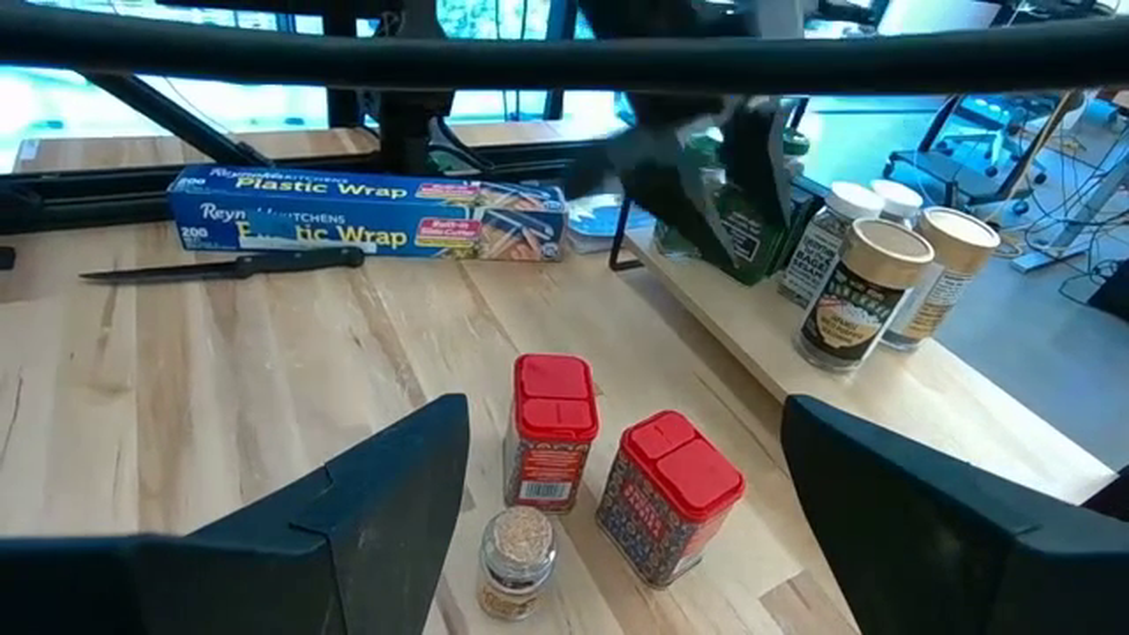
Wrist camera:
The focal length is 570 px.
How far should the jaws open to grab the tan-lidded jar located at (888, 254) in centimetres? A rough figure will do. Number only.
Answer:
5
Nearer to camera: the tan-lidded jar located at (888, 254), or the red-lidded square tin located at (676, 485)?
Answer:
red-lidded square tin
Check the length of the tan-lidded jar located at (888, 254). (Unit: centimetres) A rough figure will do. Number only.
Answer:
12
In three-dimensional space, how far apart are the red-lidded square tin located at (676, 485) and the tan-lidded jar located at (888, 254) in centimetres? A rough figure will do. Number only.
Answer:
23
